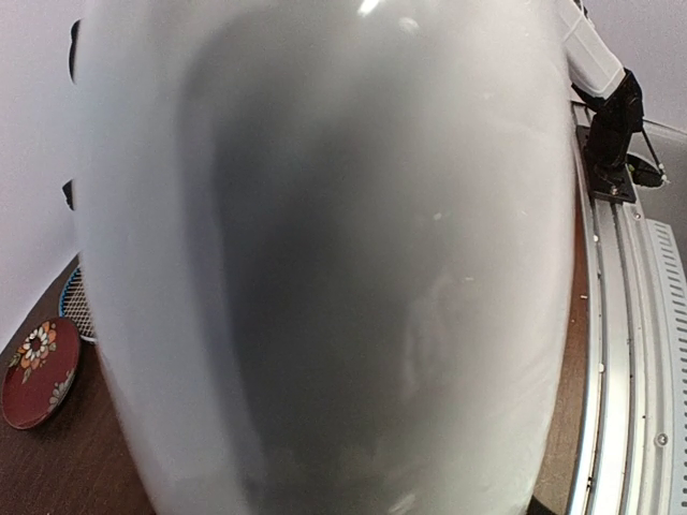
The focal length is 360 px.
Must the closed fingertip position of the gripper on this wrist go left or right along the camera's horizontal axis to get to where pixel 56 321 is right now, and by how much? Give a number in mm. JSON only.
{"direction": "left", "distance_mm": 390}

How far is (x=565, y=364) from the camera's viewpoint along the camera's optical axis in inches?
10.38

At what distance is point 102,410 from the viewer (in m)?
0.29

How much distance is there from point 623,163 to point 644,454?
0.38 meters

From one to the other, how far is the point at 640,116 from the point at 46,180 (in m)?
0.85

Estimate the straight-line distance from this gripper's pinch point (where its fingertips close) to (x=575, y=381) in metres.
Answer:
0.24

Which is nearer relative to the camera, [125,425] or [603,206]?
[125,425]

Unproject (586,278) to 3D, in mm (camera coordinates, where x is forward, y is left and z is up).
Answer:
(314, -237, -10)

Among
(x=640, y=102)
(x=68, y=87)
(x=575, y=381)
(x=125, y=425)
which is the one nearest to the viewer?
(x=575, y=381)

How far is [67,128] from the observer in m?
0.44

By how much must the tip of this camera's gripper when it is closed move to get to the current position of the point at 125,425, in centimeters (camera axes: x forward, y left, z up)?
(18.1, 21.6, -9.5)

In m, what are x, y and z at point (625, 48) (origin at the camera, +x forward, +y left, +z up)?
(0.446, -0.500, 0.403)

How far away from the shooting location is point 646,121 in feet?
1.66

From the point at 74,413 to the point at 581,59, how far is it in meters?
0.66

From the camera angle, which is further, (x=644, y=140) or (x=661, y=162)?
(x=644, y=140)

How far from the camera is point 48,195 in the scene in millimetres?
435

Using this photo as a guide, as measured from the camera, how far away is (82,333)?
0.36 meters

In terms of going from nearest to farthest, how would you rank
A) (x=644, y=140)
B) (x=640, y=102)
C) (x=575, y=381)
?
(x=575, y=381) → (x=640, y=102) → (x=644, y=140)

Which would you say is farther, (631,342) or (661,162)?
(661,162)

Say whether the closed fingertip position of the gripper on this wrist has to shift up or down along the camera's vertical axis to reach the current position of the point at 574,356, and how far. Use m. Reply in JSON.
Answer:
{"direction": "down", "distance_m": 0.023}

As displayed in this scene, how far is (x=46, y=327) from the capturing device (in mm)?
359

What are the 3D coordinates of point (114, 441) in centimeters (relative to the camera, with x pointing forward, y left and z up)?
(26.7, 22.8, -16.5)

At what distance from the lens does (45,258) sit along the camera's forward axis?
17.62 inches

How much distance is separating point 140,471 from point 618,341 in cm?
44.2

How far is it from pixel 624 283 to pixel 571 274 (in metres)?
0.06

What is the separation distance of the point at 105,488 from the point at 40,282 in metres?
0.40

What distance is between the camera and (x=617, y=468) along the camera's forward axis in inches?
7.60
